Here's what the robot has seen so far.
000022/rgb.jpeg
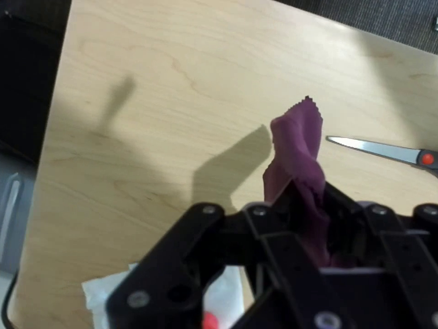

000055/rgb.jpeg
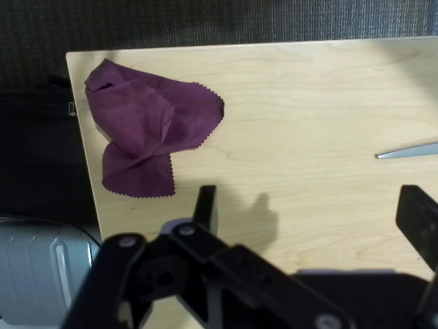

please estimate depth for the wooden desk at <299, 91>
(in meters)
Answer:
0.312 metres or so.
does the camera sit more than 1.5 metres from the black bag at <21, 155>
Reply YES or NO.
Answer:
NO.
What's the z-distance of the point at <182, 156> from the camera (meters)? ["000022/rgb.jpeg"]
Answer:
Approximately 0.363 metres.
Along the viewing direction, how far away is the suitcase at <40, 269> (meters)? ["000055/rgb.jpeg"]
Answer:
0.998 metres or so.
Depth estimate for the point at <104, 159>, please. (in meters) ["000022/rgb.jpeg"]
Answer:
Approximately 0.370 metres.
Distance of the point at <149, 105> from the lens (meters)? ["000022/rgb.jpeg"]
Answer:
Roughly 0.356 metres from the viewpoint.
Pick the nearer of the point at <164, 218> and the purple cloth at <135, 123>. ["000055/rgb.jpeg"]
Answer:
I'd say the purple cloth at <135, 123>.
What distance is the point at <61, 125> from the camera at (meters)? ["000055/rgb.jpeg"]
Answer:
0.867 metres.
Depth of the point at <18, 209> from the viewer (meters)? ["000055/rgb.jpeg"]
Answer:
0.936 metres or so.
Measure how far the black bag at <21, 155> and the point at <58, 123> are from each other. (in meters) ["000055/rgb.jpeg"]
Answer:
Straight line: 0.133 metres.
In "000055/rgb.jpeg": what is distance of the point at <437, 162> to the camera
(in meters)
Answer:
The camera is 0.330 metres from the point at <437, 162>.
